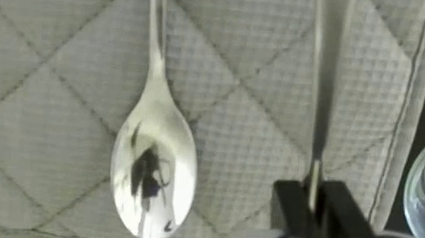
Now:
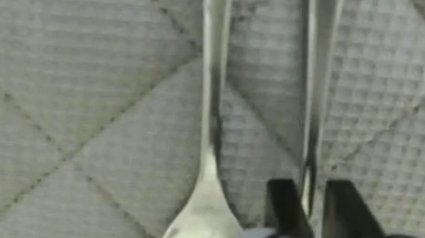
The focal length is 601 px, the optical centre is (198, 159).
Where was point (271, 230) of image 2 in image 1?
on the gripper
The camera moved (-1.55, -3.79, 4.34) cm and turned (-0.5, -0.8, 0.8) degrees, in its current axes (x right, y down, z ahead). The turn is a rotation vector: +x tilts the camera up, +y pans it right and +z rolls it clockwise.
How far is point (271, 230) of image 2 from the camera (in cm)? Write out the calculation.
In image 1: it moves with the camera, so can't triangulate
Estimated depth ≈ 14.9 cm
